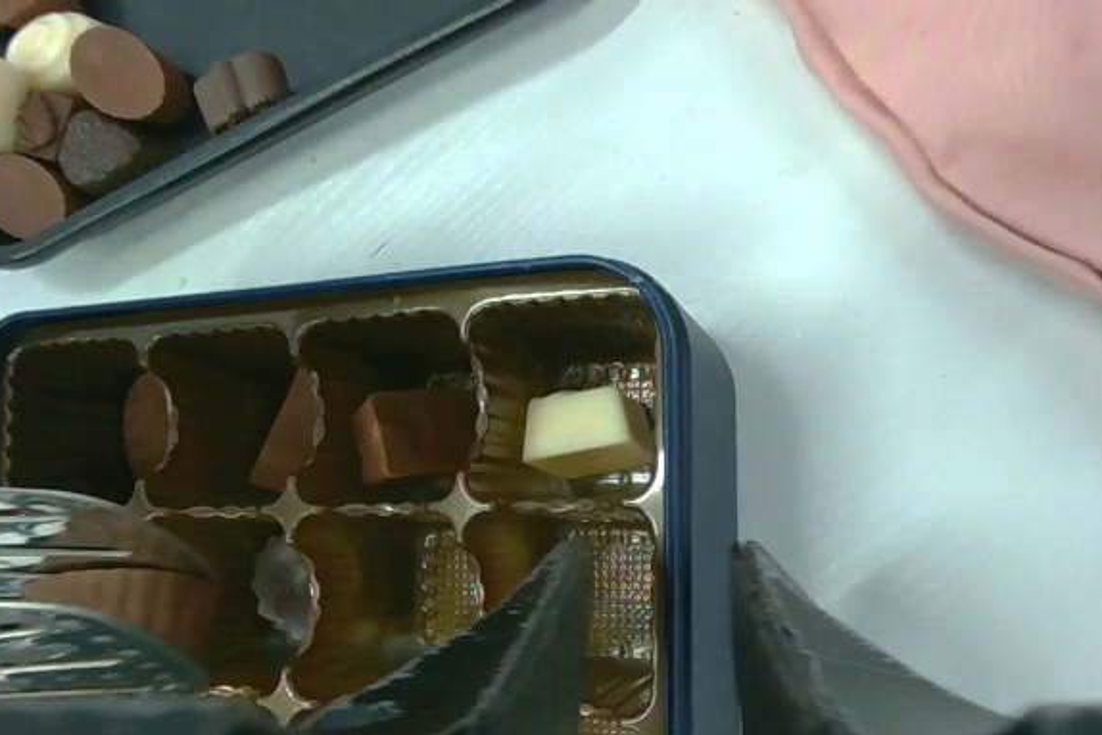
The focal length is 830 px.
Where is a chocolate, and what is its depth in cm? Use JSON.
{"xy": [129, 81], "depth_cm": 25.0}
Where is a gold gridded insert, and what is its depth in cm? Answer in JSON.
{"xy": [417, 545], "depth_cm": 21.4}
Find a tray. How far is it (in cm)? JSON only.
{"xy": [350, 43], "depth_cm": 24.9}
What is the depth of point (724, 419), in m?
0.19
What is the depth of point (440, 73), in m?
0.24
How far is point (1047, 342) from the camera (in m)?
0.19
